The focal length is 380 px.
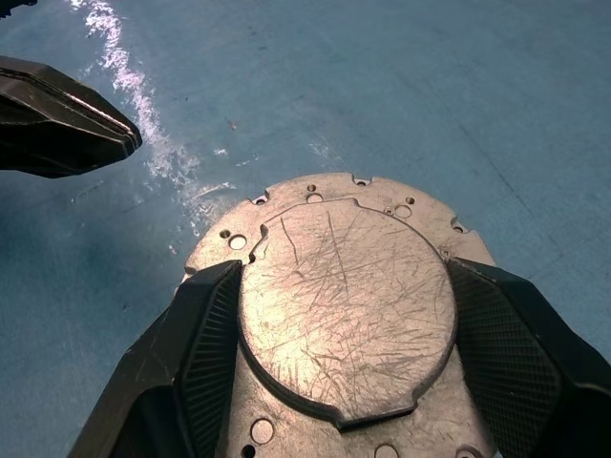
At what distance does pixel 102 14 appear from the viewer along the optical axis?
279 mm

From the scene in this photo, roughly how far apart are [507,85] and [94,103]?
0.701 ft

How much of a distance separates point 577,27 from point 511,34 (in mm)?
47

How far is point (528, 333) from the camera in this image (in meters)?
0.068

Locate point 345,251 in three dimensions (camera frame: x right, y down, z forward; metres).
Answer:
(0.012, 0.006, 0.103)

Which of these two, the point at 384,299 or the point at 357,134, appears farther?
the point at 357,134

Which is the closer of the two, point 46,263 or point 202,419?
point 202,419

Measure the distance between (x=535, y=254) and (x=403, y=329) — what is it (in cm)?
10.0

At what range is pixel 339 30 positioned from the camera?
0.250m

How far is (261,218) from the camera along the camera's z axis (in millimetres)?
118

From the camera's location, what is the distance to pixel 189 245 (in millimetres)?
165

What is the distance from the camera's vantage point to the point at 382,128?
0.198 m

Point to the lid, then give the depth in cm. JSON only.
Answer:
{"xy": [346, 304], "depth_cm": 9.3}

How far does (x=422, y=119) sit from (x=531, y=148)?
56mm

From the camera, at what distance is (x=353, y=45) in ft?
0.786

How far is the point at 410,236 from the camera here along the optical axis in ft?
0.344

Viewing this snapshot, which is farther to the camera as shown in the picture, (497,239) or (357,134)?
(357,134)

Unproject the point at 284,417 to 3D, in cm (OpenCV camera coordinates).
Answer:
(-0.4, 4.1, 8.2)
